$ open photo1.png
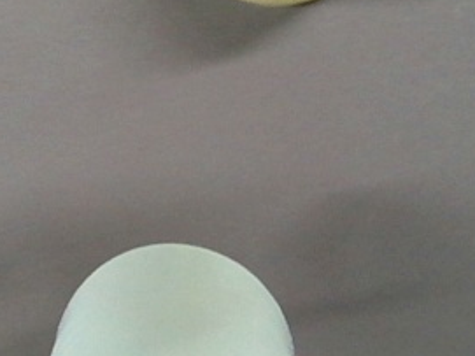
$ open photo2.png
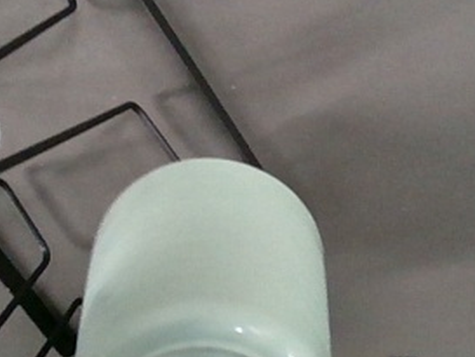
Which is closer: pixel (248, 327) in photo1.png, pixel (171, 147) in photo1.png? pixel (248, 327) in photo1.png
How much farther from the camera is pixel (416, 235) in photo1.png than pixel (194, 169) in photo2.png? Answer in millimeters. 77 mm
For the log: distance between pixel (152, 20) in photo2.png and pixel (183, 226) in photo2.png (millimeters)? 126 mm
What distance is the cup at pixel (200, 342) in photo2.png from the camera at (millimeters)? 149 mm
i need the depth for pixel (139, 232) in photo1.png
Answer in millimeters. 280 mm
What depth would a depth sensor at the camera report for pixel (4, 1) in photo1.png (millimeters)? 255 mm
